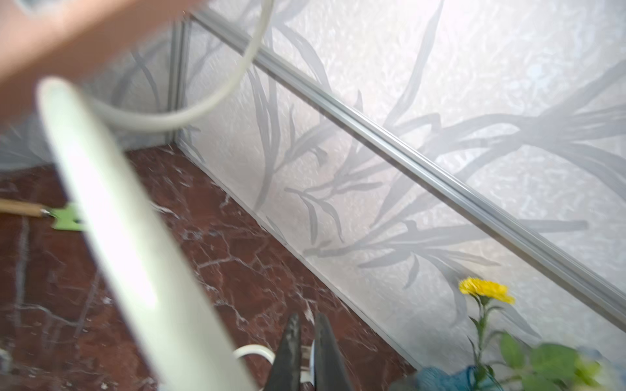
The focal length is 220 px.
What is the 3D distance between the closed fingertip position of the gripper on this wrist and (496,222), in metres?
0.431

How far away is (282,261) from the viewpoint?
1.983 ft

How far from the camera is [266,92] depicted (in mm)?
556

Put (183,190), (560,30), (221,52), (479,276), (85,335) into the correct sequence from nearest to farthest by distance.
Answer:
(560,30) < (85,335) < (479,276) < (221,52) < (183,190)

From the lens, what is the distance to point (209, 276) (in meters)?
0.492

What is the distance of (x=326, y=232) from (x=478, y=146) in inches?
14.78

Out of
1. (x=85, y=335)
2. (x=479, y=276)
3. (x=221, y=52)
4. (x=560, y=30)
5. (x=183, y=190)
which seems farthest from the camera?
(x=183, y=190)

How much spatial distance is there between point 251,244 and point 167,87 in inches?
20.43

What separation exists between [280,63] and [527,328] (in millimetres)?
716

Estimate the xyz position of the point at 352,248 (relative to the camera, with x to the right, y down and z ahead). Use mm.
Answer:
(124, 127, 581)

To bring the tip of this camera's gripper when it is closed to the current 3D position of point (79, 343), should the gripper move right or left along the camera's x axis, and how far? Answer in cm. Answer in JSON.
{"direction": "left", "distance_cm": 34.8}

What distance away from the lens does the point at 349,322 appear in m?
0.560

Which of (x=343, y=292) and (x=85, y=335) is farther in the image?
(x=343, y=292)

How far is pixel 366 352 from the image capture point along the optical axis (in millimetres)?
524

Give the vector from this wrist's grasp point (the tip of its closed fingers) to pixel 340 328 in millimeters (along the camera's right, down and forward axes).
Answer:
(84, 251, 442)

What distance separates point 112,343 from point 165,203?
1.008 feet

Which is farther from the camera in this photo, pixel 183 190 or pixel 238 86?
pixel 183 190

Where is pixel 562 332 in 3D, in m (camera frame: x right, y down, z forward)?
(0.484, 0.238, 0.412)

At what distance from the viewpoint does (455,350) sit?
52.8 cm

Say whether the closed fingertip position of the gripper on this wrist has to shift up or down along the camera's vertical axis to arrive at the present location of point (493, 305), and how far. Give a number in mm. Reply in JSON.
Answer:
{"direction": "down", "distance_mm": 130}

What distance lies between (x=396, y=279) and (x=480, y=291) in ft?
0.598

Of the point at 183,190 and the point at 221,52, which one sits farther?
the point at 183,190

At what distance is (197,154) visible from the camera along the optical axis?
758mm

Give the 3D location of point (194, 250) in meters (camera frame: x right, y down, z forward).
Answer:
(-0.263, 0.117, 0.519)

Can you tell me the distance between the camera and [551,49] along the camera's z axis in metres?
0.313

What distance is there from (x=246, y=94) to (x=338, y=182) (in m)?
0.328

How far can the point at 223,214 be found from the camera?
630 millimetres
